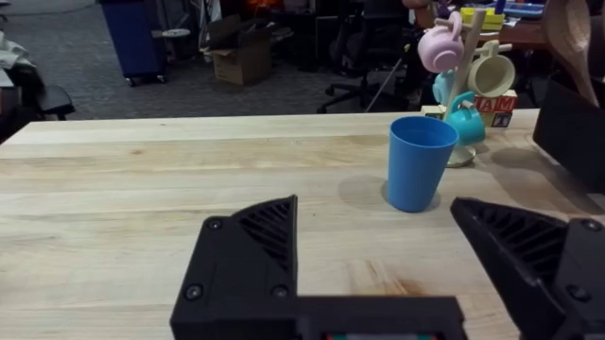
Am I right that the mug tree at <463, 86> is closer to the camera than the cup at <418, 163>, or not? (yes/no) no
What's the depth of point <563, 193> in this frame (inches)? The camera is 17.0 in from point <563, 193>.
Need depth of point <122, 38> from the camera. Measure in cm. I'd say 256.8 cm.
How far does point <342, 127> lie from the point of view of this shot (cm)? 56.6 cm or so.
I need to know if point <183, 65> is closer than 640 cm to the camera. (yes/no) yes
